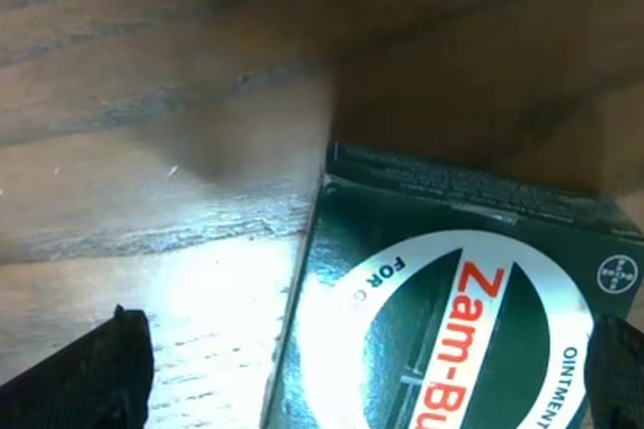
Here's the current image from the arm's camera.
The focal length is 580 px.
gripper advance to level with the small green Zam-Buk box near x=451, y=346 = 1 cm
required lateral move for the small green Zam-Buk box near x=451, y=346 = right
